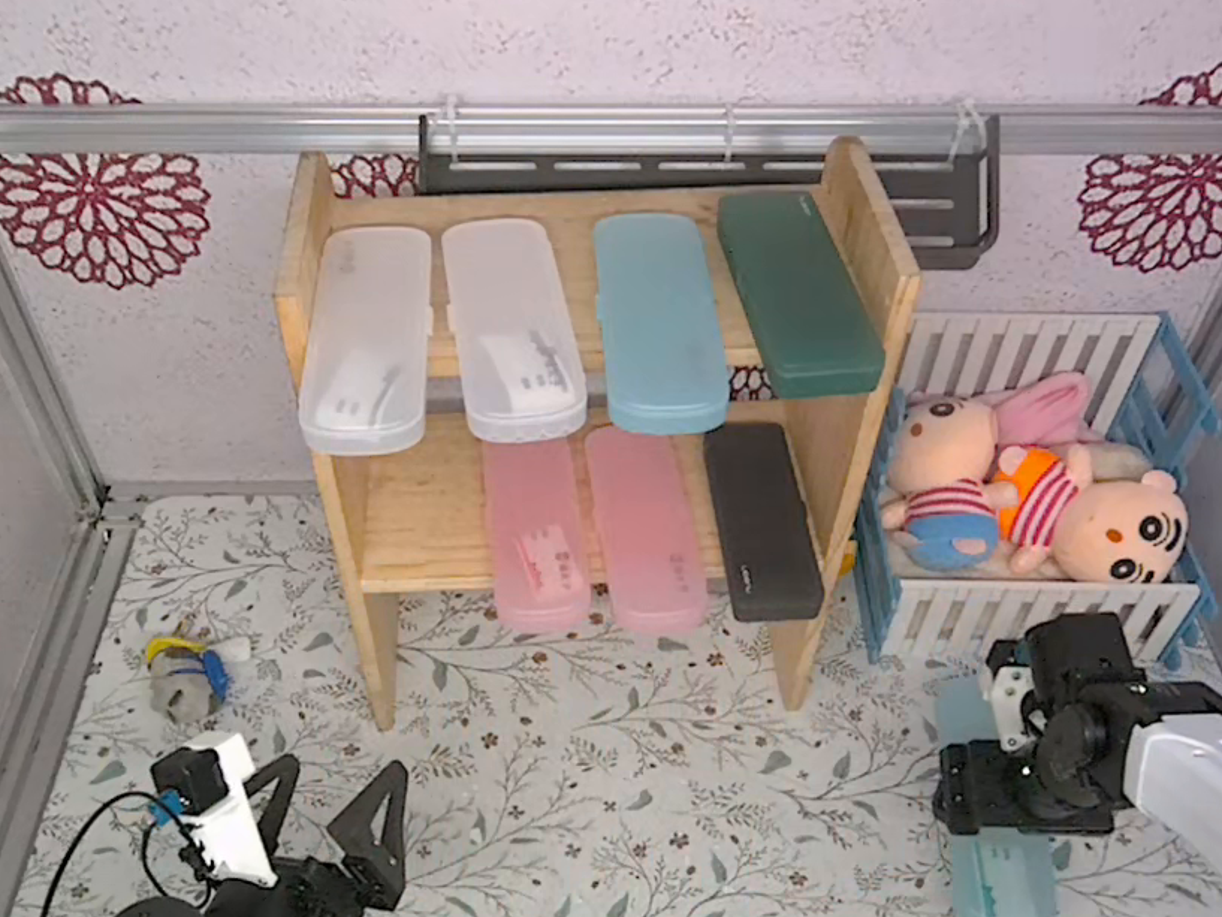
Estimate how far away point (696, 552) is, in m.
0.883
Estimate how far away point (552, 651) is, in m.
1.099
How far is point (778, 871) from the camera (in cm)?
95.3
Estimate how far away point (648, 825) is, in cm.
98.1
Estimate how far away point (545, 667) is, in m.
1.091
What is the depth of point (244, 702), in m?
1.064
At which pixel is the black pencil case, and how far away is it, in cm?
(768, 539), 89.6 cm
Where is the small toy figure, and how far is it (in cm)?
(187, 682), 101.6 cm
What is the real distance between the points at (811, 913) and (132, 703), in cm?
65.2
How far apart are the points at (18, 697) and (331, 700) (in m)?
0.333
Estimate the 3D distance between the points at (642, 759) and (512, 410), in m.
0.452
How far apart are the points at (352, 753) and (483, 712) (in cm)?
12.7
